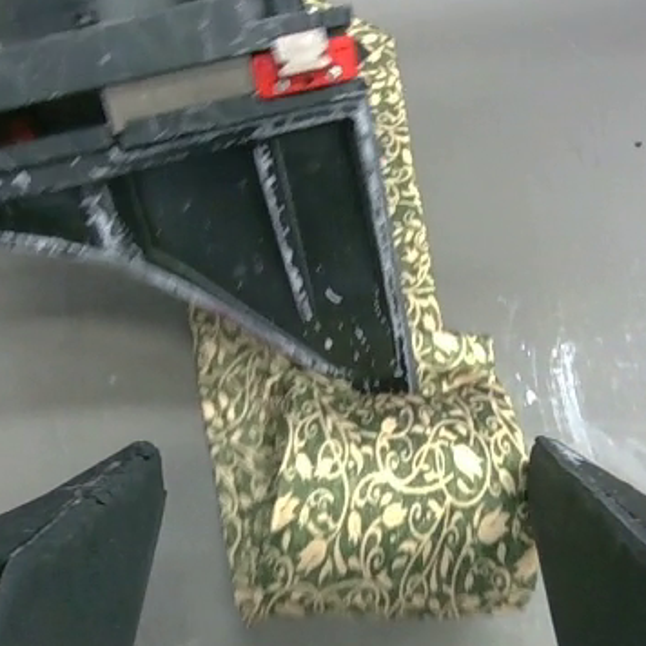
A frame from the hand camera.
fingertips → the fabric @ [367, 503]: 1.1 cm
